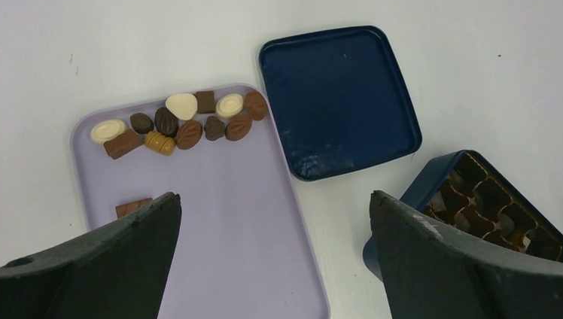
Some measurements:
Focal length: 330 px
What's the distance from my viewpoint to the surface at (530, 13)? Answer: 531 millimetres
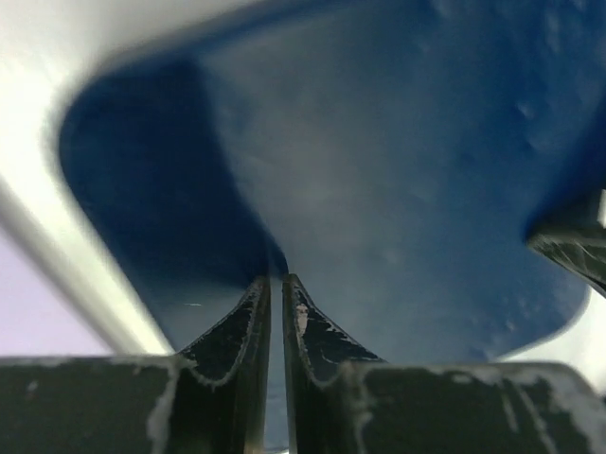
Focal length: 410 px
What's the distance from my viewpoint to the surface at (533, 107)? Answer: 150 millimetres
